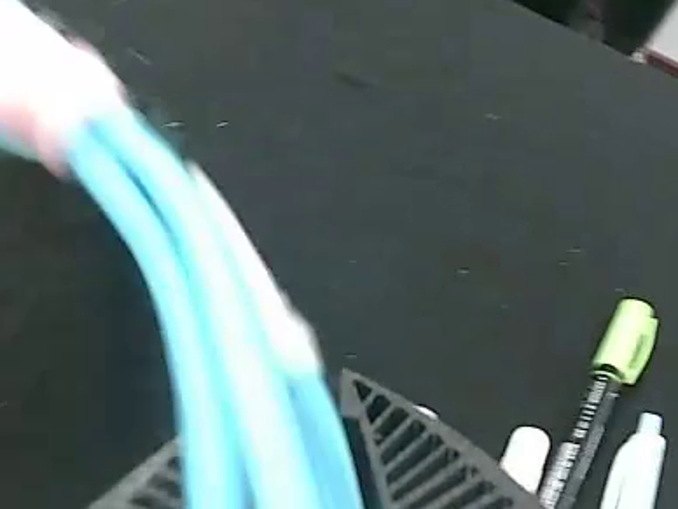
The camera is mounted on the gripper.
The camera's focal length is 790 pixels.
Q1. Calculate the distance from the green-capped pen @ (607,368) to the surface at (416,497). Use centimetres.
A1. Approximately 21.3 centimeters

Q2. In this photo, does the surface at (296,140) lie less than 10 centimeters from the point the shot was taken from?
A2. Nope

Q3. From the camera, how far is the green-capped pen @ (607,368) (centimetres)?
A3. Approximately 28.8 centimeters

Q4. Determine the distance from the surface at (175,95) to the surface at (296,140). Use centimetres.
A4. Approximately 5.4 centimeters

